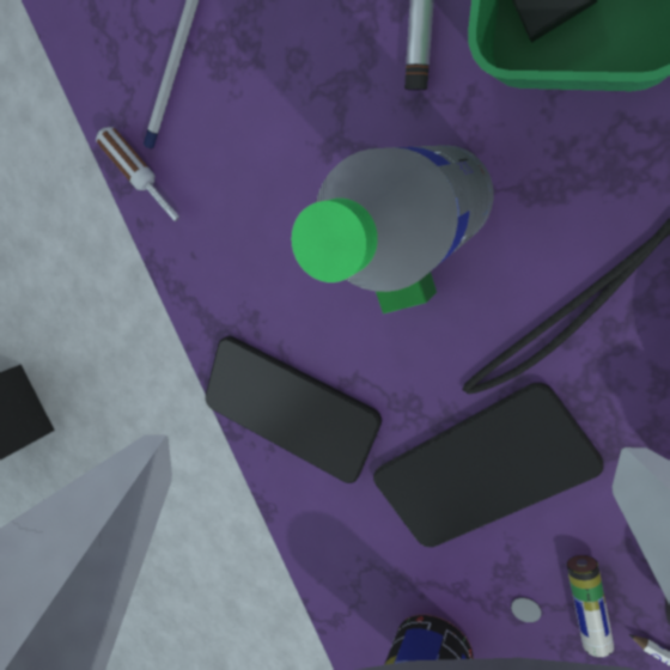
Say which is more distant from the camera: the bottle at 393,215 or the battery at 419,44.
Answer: battery
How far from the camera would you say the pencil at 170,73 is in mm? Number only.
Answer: 425
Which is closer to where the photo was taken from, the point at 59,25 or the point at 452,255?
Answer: point at 452,255
